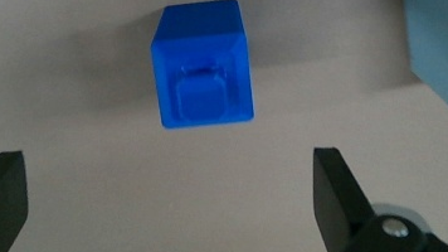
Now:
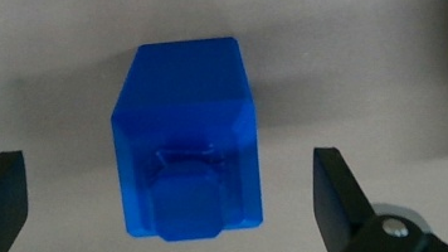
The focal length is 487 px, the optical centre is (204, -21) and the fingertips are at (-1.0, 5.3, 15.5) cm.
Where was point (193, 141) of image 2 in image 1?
[205, 61]
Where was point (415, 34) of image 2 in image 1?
out of view
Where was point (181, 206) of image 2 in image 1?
[199, 98]
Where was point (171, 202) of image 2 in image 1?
[191, 95]
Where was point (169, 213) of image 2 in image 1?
[189, 102]
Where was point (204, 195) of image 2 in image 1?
[212, 91]
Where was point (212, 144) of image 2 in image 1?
[217, 62]
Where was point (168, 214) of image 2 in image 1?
[189, 102]
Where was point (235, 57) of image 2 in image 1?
[236, 10]
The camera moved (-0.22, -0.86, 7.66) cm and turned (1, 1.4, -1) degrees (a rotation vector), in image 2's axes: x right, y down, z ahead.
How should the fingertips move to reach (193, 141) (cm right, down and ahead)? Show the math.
In image 1: (205, 61)
Lens distortion: small
With the camera's turn undone = (205, 61) rotated by (-1, -1.4, 1) degrees = (192, 70)
Parallax in y = 70 − 141 = -71 px
Pixels from centre = 70 − (-21) = 91 px
Depth = (focal length × move down − pixels from centre × move ahead) ÷ parallax = (487 × (-0.86) − 91 × 7.66) ÷ (-71) = (-418.82 − 697.06) ÷ (-71) = -1115.88 ÷ (-71) = 15.7 cm
Right of the camera = (x − centre x) × depth ÷ focal length = (193 − 204) × 15.7 ÷ 487 = -0.4 cm
Down from the camera = (y − centre y) × depth ÷ focal length = (141 − (-21)) × 15.7 ÷ 487 = 5.2 cm
From the fingertips = (right, down, depth) − fingertips = (-0.4, 5.2, 15.7) − (-1.0, 5.3, 15.5) = (0.6, -0.1, 0.2) cm
Between the fingers? yes
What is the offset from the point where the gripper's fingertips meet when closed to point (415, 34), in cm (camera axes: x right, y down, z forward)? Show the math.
In image 1: out of view, so can't triangulate
Depth ≈ 21.8 cm
Right of the camera = (x − centre x) × depth ÷ focal length = (415 − 204) × 21.8 ÷ 487 = 9.4 cm
Down from the camera = (y − centre y) × depth ÷ focal length = (34 − (-21)) × 21.8 ÷ 487 = 2.5 cm
From the fingertips = (right, down, depth) − fingertips = (9.4, 2.5, 21.8) − (-1.0, 5.3, 15.5) = (10.4, -2.8, 6.3) cm
Between the fingers? no
